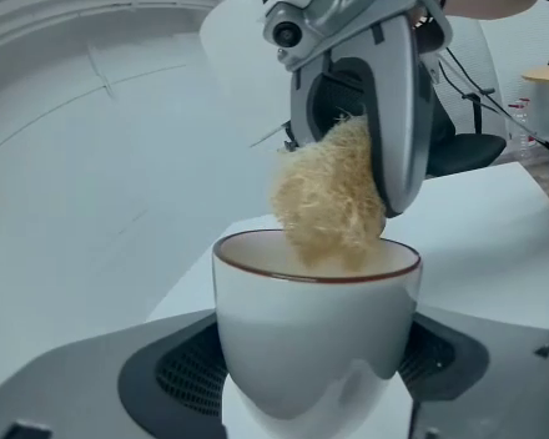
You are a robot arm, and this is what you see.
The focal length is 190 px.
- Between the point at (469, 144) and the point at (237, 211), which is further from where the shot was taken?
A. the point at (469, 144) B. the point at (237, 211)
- B. the point at (237, 211)
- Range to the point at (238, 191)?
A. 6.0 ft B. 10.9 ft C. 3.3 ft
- A. 6.0 ft
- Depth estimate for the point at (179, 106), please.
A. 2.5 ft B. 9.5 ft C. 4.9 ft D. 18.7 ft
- C. 4.9 ft
